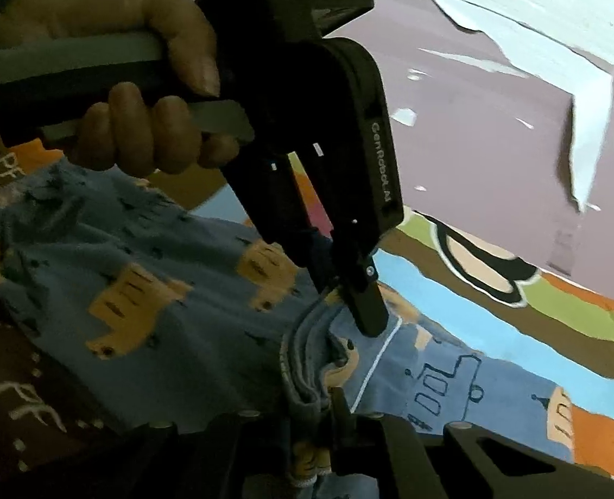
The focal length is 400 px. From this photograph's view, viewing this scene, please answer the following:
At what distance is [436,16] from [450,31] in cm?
2.6

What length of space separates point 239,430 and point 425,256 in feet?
1.132

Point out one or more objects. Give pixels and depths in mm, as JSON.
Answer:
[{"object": "blue pants", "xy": [154, 274], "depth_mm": 252}]

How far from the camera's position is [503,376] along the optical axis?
0.717 ft

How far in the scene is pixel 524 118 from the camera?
45.2 cm

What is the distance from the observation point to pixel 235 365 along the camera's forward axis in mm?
206

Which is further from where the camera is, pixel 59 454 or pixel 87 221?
pixel 87 221

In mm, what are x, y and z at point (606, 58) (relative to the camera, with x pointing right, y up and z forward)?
(392, 271, 386)

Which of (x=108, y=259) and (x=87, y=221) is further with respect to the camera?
(x=87, y=221)

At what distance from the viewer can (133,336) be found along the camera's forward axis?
20.2 cm

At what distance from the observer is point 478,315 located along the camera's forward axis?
1.093 feet

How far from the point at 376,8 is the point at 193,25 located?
39.6 cm

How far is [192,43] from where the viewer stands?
141 millimetres

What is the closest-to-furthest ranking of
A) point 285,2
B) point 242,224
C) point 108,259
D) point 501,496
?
point 501,496
point 285,2
point 108,259
point 242,224

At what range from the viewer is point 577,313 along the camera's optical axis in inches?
15.46

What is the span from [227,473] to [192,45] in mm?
147

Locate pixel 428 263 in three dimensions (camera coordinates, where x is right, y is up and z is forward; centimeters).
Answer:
(12.0, -1.2, 38.7)

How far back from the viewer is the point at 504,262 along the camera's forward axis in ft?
1.453
